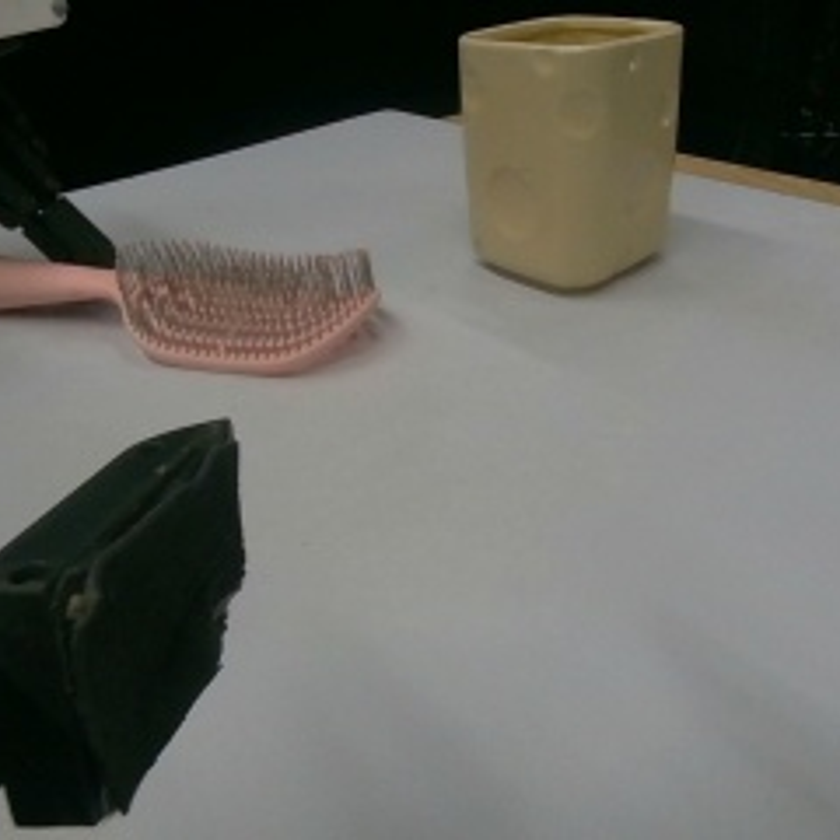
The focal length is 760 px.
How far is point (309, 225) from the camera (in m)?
0.469
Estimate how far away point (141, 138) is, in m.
1.151
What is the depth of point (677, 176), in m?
0.506
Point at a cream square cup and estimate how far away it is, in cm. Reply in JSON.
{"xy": [568, 78], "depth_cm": 30.5}
